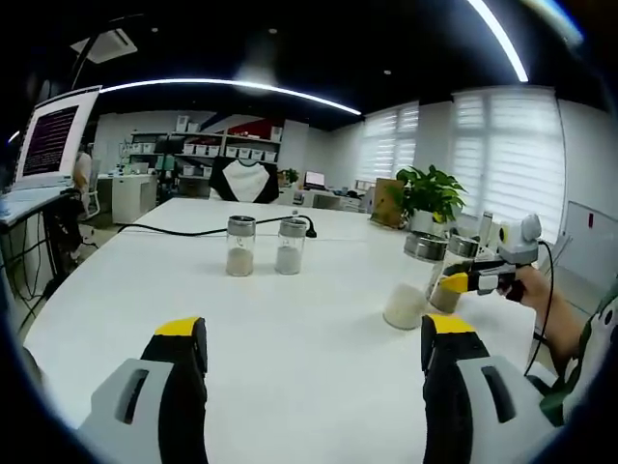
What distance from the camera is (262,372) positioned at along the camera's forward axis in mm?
140

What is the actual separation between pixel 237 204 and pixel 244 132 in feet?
13.714

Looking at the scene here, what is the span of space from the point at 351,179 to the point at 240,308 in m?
4.304

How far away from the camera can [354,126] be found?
4171 mm

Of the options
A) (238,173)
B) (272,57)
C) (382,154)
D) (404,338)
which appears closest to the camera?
(404,338)

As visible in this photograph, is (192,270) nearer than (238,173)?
Yes

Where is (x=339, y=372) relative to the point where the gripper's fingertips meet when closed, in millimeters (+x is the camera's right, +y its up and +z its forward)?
(24, -80, 29)

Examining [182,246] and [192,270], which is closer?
[192,270]

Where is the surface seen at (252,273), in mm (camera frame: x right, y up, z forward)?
(-103, -70, 318)

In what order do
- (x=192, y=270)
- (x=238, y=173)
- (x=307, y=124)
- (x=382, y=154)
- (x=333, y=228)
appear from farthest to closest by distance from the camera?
(x=307, y=124)
(x=382, y=154)
(x=238, y=173)
(x=333, y=228)
(x=192, y=270)

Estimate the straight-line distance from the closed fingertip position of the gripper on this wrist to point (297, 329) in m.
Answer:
0.105

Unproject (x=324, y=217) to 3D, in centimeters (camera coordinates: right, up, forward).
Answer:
(4.4, 6.3, 96.8)

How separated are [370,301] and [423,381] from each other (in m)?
0.160

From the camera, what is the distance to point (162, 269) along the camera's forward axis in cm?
25.5

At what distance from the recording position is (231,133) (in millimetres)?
4201

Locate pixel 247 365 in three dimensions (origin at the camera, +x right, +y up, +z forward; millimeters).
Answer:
(-60, -119, 143)

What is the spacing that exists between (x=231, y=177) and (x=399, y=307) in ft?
3.882

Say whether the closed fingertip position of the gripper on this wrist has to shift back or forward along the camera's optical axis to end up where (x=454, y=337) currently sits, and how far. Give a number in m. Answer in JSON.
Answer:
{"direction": "back", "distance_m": 0.052}

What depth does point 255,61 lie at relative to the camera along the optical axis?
7.634 feet

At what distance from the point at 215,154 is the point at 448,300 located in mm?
4943

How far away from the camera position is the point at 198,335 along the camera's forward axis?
0.079 metres

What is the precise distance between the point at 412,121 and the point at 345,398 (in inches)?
140.33

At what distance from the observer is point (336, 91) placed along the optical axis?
127.13 inches

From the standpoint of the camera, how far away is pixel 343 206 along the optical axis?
10.425ft

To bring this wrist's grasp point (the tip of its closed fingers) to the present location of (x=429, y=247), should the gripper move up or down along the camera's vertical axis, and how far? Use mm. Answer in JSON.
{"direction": "up", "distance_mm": 31}

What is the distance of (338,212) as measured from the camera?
1220 mm

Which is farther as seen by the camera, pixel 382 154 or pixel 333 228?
pixel 382 154
